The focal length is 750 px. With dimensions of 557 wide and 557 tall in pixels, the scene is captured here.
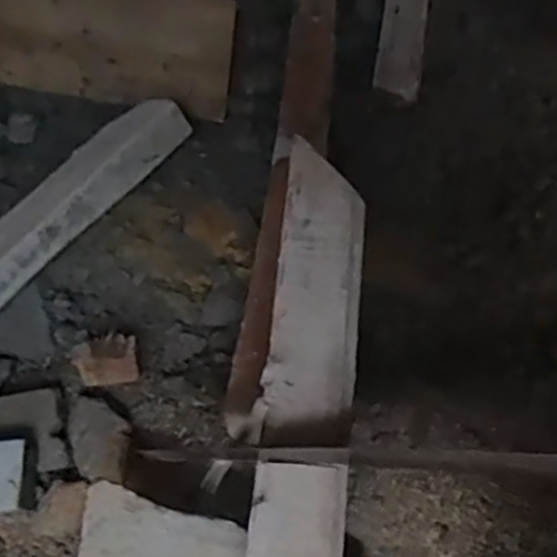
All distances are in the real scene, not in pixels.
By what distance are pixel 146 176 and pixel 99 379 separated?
220mm

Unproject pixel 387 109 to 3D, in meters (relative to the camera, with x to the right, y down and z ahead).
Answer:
(0.125, -0.193, 0.849)

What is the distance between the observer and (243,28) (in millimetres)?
955

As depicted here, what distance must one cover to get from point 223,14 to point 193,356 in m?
0.446

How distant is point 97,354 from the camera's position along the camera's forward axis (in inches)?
26.92

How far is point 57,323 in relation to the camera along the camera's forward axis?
736mm

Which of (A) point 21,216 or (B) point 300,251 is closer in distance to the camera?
(B) point 300,251

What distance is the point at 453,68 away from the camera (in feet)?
3.008

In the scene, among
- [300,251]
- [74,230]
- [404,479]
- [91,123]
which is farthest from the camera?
[91,123]

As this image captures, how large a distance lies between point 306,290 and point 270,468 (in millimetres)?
128

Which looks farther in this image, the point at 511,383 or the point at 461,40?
the point at 461,40

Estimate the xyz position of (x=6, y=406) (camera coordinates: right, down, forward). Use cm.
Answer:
(-23.7, 11.2, 66.8)

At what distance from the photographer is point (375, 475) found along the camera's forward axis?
2.028 ft

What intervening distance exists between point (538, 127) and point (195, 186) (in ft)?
1.338

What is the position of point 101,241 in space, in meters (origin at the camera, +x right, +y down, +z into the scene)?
(-0.176, -0.037, 0.759)

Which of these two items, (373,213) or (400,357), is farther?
(373,213)

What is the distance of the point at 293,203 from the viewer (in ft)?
1.864

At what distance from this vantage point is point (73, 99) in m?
0.833

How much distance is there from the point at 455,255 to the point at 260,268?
206mm

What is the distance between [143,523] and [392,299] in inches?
12.41

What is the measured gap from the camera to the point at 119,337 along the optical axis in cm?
69.5

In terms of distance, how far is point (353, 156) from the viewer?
0.802 metres

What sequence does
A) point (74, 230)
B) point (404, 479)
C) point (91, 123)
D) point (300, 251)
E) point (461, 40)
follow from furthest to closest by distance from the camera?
point (461, 40), point (91, 123), point (74, 230), point (404, 479), point (300, 251)
